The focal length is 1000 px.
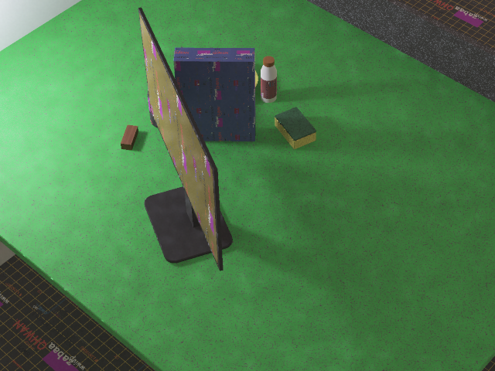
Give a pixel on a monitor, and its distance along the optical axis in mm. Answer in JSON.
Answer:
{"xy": [189, 165], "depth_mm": 2170}

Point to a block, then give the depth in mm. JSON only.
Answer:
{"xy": [129, 137], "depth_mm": 2609}

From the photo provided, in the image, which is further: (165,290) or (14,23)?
(14,23)

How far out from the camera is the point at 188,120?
6.699 feet

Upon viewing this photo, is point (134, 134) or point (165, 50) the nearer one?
point (134, 134)

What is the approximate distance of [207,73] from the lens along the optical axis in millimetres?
2445

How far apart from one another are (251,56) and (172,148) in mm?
310

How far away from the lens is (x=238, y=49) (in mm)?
2443

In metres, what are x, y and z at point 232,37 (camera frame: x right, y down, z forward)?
(-0.044, -0.430, 2.901)

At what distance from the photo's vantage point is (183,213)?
2452mm

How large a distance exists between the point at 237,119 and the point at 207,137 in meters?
0.103

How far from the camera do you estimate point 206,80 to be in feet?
8.085

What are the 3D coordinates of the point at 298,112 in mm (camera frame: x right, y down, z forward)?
(136, -193, 2638)

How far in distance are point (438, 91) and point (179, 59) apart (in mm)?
760

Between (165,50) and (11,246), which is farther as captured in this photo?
(165,50)

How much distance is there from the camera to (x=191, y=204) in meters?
2.294

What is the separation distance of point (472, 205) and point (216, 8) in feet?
3.313

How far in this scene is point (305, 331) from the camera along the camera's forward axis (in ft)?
7.328

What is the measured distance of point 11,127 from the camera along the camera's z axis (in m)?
2.670
